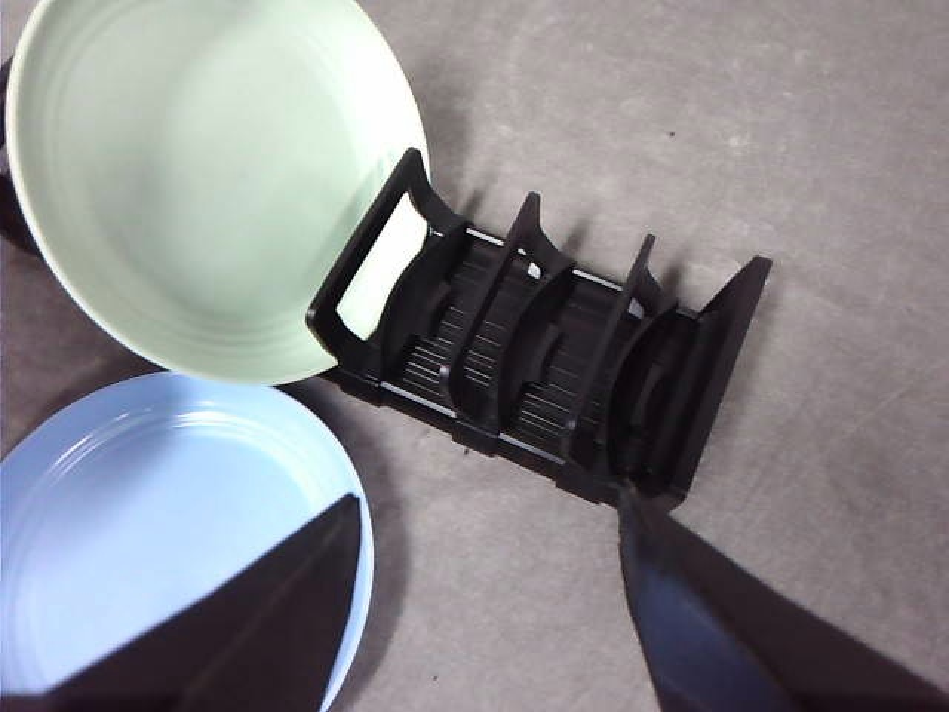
The TCP must translate sideways to align with the blue plate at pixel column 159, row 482, by 6.6 in left.
Counting only the direction the gripper points, the blue plate is ahead of the jaw tips by 7.6 in.
The Euclidean distance from the gripper fingertips to the black rack at pixel column 544, row 378 is 9.2 in.
